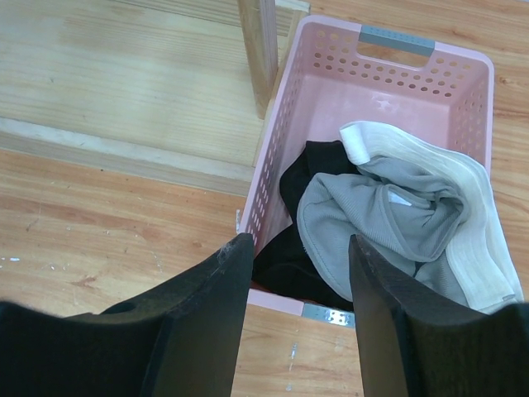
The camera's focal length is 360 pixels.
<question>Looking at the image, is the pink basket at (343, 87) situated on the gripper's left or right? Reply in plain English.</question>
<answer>To reach the pink basket at (343, 87), the hand has to go right.</answer>
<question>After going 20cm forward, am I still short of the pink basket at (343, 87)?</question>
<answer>Yes.</answer>
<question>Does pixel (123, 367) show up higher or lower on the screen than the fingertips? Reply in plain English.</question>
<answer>In the picture, pixel (123, 367) appears lower than the fingertips.</answer>
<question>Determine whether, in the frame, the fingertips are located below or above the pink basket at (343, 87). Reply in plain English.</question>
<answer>The fingertips appear below the pink basket at (343, 87) in the frame.</answer>
